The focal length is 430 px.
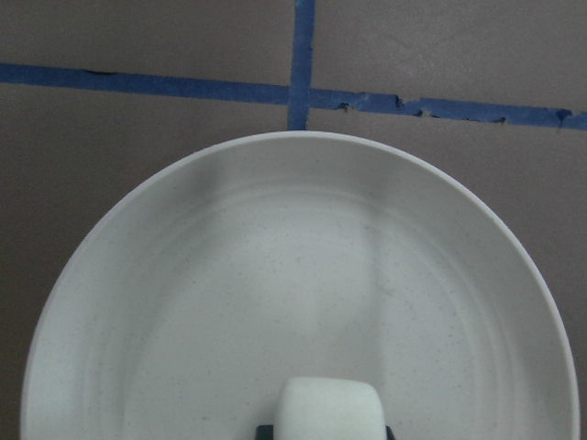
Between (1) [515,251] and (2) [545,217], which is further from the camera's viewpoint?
(2) [545,217]

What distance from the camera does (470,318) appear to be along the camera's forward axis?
0.18 m

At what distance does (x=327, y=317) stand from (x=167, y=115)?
0.385 ft

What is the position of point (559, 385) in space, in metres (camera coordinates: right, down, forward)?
(0.100, 0.062, 0.161)

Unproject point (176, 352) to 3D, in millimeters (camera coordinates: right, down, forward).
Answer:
(-48, 53, 175)

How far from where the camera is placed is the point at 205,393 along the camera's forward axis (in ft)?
0.57

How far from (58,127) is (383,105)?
15.1cm

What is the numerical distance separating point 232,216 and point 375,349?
3.24 inches

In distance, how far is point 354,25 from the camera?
0.21 m

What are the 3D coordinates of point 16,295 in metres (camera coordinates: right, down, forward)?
(-0.118, 0.031, 0.181)

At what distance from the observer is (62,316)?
0.16 meters

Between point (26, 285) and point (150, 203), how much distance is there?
7.0 cm

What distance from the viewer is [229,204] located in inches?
7.15

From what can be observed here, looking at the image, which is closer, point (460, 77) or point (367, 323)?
point (367, 323)

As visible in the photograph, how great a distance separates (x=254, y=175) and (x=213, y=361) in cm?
7.9

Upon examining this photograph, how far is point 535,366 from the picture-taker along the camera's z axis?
0.17 meters

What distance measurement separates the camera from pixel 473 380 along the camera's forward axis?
0.17 metres

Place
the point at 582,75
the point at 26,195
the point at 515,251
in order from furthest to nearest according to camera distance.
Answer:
the point at 582,75
the point at 26,195
the point at 515,251

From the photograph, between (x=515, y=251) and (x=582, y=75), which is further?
(x=582, y=75)

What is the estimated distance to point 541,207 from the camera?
19.6cm

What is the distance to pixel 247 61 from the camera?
0.674ft

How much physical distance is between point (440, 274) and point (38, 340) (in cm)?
15.8

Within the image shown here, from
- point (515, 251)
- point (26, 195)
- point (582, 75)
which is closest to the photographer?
point (515, 251)
